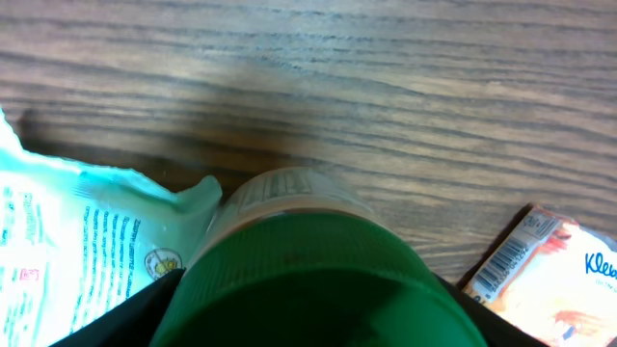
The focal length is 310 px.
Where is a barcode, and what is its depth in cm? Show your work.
Pixel: (508, 255)
Edges: (484, 287), (522, 242)
Apparent size = √((522 - 484)² + (287 - 242)²) = 59 px
Actual size ≈ 2.5 cm
Depth = focal length · actual size / apparent size = 310 · 2.5 / 59 = 13.1 cm
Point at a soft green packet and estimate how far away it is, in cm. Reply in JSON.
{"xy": [101, 230], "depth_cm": 10.0}
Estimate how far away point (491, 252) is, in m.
0.147
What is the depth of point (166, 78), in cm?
11.8
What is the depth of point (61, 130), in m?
0.117
